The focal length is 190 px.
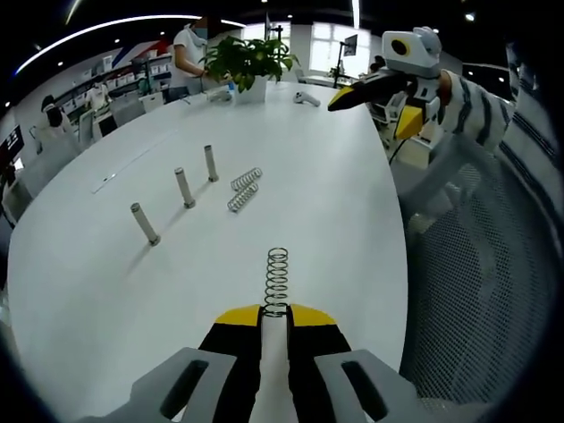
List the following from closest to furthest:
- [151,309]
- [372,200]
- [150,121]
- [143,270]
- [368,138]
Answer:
[151,309]
[143,270]
[372,200]
[368,138]
[150,121]

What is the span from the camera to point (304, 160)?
0.342m

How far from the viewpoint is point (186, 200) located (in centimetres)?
22.8

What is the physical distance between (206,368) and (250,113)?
0.671 meters

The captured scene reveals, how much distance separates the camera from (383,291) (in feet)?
0.542

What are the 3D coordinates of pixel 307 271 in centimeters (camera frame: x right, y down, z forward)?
(2.6, 6.0, 18.1)

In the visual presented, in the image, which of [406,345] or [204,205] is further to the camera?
[204,205]

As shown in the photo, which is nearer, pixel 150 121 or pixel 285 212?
pixel 285 212

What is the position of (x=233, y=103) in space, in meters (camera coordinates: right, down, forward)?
(-0.211, -0.484, 0.725)

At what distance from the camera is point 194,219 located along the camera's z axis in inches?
8.78

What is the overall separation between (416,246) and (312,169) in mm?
214

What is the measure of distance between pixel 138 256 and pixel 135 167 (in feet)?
0.868

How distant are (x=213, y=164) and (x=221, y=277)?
171 millimetres

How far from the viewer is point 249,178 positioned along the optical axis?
0.913 ft

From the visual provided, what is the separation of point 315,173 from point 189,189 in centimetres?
20.5

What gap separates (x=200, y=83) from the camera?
1127 millimetres

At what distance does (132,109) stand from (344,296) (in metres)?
2.609

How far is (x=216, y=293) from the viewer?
157 millimetres

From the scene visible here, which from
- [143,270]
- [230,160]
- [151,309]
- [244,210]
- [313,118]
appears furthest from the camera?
[313,118]

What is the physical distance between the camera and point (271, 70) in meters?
0.625

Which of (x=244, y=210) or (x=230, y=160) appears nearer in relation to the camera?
(x=244, y=210)

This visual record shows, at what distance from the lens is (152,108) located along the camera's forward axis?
7.106 ft

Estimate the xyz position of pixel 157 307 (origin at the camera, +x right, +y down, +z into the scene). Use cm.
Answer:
(-12.1, 9.2, 13.7)
